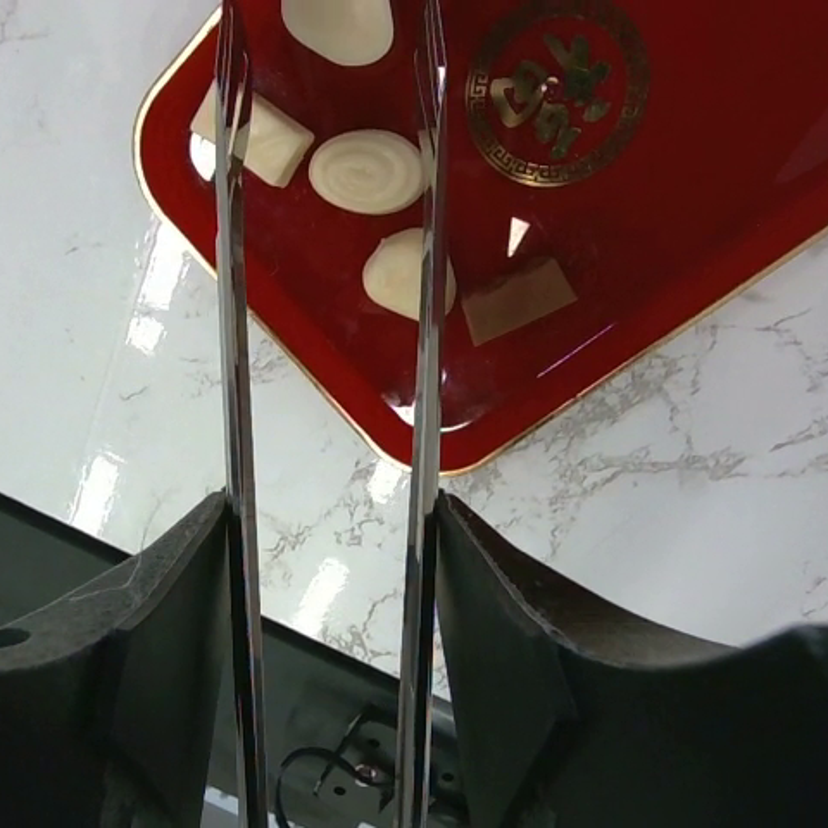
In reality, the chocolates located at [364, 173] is 1.4 inches wide.
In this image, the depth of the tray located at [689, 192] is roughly 8.4 inches.
